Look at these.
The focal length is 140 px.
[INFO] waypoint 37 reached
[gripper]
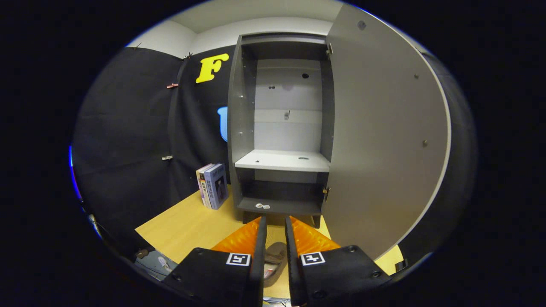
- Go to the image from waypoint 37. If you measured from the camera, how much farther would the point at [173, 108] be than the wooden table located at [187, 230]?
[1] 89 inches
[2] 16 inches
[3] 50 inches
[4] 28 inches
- [2] 16 inches
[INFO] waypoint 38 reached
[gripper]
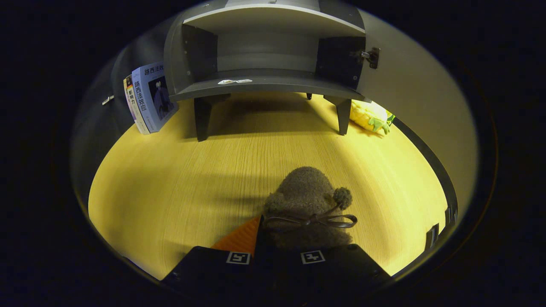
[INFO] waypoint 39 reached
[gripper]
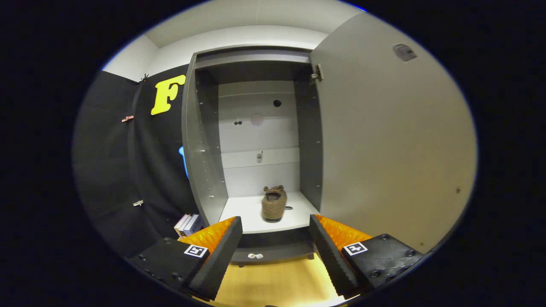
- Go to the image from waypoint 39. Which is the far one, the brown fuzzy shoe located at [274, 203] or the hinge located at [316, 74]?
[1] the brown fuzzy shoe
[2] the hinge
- [1] the brown fuzzy shoe
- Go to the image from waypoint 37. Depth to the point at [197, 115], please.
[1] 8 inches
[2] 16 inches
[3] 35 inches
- [3] 35 inches
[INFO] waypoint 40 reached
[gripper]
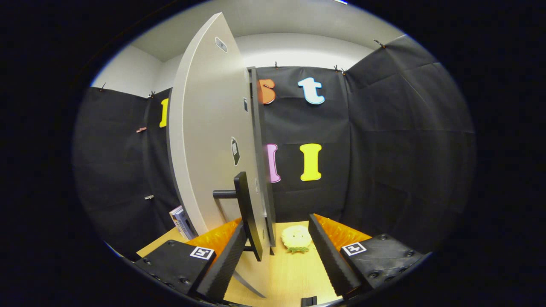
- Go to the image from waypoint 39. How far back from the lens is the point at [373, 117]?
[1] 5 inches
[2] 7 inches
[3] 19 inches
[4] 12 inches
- [2] 7 inches
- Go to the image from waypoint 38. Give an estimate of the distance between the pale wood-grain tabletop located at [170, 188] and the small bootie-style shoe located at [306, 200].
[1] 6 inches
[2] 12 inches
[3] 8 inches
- [3] 8 inches
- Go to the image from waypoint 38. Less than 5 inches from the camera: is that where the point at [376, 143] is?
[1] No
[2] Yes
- [1] No
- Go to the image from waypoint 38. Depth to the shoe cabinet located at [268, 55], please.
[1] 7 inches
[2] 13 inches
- [2] 13 inches
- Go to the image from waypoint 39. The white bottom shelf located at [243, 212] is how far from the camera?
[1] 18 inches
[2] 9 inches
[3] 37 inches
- [1] 18 inches
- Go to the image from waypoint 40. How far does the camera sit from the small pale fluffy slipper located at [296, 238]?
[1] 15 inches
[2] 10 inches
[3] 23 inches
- [3] 23 inches
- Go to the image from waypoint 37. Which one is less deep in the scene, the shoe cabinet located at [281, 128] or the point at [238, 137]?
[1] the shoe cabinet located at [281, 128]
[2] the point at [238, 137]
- [2] the point at [238, 137]
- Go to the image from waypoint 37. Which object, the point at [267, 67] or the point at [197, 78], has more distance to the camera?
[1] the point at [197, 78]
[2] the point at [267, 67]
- [1] the point at [197, 78]
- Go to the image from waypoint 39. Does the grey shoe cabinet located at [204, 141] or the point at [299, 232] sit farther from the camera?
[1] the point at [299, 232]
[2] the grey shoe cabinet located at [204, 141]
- [1] the point at [299, 232]
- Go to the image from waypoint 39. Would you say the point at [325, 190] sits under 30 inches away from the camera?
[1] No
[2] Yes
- [2] Yes
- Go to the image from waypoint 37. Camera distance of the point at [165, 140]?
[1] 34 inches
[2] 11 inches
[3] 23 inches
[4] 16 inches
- [1] 34 inches
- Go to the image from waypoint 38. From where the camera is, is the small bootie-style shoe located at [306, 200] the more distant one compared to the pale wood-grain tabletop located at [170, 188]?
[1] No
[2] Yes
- [1] No
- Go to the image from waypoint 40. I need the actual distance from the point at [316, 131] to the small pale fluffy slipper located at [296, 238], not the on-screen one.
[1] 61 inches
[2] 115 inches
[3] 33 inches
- [3] 33 inches
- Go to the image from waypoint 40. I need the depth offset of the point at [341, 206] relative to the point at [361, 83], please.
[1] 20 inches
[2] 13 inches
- [2] 13 inches
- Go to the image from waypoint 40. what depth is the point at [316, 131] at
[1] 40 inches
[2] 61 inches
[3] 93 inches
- [1] 40 inches
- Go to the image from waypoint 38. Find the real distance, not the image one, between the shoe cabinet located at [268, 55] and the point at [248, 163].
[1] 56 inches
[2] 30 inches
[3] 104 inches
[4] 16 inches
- [4] 16 inches
